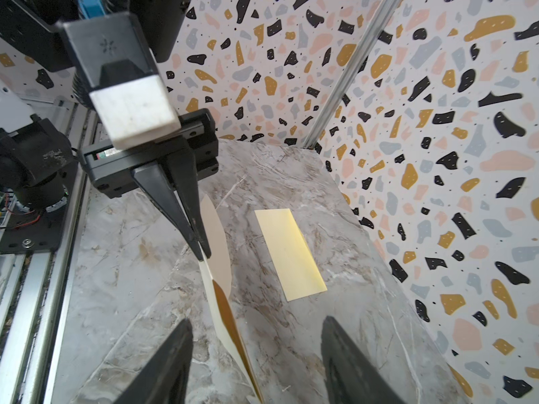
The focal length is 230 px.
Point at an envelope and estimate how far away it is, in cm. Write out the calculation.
Position in the image: (290, 254)
Edges: (275, 209), (307, 296)
Apparent size = √((307 − 275)² + (296 − 209)²) = 93 px
Real size ≈ 21.7 cm
Distance from the camera = focal length × real size ÷ apparent size = 230 × 21.7 ÷ 93 = 53.7 cm
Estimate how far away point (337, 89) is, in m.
0.790
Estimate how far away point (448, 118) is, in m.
0.530
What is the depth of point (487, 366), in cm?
46.8
